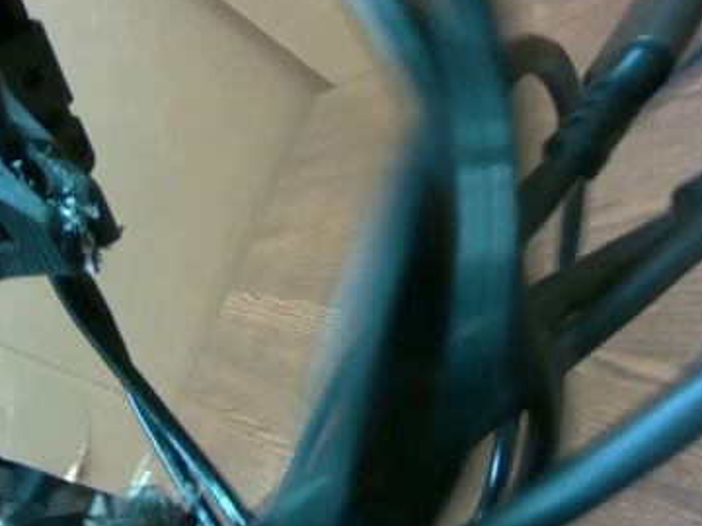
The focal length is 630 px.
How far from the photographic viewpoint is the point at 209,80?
101.6 centimetres

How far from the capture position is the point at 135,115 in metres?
0.955

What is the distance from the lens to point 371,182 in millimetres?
826

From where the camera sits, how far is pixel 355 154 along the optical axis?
0.896 m

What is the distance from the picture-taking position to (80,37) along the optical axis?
0.910 metres

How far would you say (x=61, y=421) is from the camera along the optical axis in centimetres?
90.0

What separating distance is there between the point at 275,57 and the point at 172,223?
33.3 cm

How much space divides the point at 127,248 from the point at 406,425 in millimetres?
944

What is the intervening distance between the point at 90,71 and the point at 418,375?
3.204 feet

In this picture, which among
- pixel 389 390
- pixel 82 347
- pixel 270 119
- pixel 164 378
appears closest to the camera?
pixel 389 390

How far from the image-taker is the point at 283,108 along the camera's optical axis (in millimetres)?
1087

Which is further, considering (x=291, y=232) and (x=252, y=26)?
(x=252, y=26)

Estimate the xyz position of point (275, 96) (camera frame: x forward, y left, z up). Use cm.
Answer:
(107.7, 12.9, 28.2)

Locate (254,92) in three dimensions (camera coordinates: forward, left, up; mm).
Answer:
(1057, 163, 285)

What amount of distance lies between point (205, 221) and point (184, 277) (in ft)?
0.326

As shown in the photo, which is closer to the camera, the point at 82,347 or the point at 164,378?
the point at 82,347

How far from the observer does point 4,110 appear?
12.2 cm

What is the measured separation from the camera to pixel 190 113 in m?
1.002

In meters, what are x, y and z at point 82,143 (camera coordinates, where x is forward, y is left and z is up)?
(0.200, 0.088, 0.039)

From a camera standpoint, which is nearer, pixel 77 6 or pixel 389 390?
pixel 389 390

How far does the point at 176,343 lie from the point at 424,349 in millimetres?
975

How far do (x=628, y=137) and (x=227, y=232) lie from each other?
66.5 centimetres

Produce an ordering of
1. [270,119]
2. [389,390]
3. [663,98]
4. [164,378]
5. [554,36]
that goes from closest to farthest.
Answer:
[389,390], [663,98], [554,36], [164,378], [270,119]
